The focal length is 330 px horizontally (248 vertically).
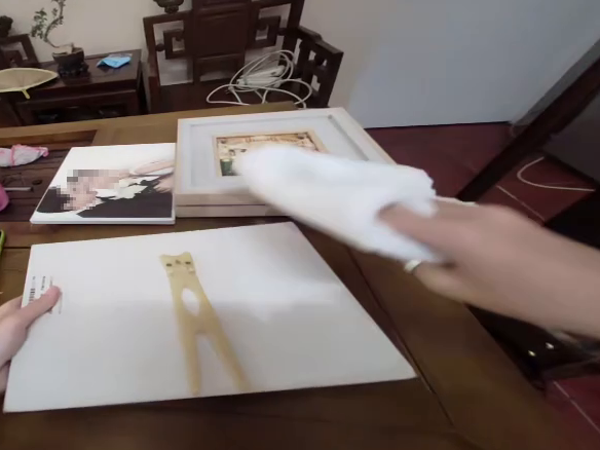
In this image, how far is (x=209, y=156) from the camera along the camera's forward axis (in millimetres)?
475

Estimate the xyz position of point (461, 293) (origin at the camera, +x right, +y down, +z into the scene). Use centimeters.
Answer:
(8.0, 5.1, 26.5)

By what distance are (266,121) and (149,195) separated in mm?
278

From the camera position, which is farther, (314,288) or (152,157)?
(152,157)

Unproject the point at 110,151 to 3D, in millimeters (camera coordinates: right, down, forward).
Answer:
(-302, -173, 514)

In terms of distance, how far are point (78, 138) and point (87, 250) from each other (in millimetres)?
441

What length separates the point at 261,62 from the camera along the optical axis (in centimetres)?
134.0

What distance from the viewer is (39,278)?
264 millimetres

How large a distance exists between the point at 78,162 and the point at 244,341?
438 millimetres

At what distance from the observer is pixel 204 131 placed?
1.717 feet

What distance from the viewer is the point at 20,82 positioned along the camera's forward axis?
2.622 feet

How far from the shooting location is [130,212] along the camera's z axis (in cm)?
40.5

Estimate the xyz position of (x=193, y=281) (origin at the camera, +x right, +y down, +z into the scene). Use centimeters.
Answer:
(-9.1, 7.4, 31.8)

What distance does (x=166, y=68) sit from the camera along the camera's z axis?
1.284 meters

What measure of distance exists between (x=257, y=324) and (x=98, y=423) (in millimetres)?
159

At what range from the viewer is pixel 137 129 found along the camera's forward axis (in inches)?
24.76

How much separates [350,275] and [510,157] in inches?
23.57

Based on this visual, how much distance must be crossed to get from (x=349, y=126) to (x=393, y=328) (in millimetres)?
360

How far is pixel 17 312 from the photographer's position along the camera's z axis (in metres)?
0.215
